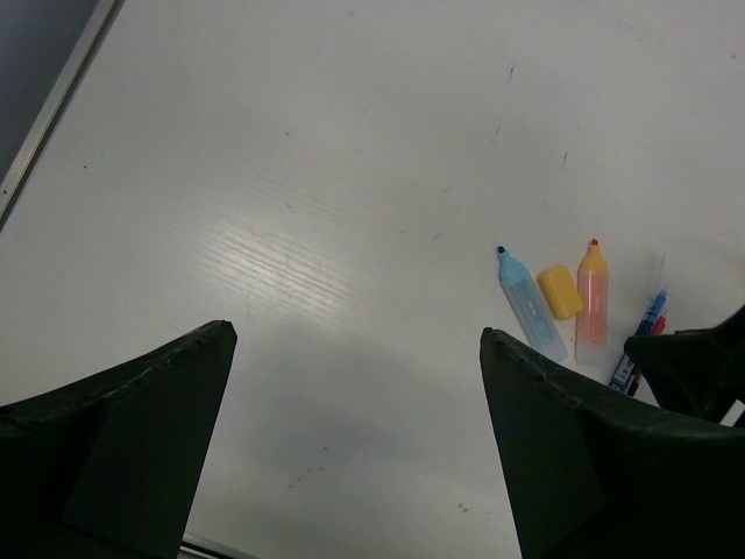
distance left right from fingers to the blue pen @ (622, 377)? A rough figure will do. Tell me briefly.

8 inches to the right, approximately.

Does the yellow cap @ (557, 284) lie on the left-hand or right-hand side of the gripper? Tell me briefly.

My answer: right.

From the fingertips, how far forward (along the gripper axis) is the orange highlighter @ (594, 268)? A rough figure will do. Answer in a sentence.

That'd be 7 inches.

How far from the tips of my gripper is the light-blue marker @ (529, 305)? A rough figure will do. Tell me briefly.

About 10 inches.

How far do the fingertips need to slide left or right to match up with the orange highlighter @ (594, 268)? A rough figure will do. Tell me briefly.

7 inches to the right, roughly.

how far do I still have to push forward to be even with the blue pen @ (622, 377)
A rough figure will do. Tell me briefly.

4 inches ahead.

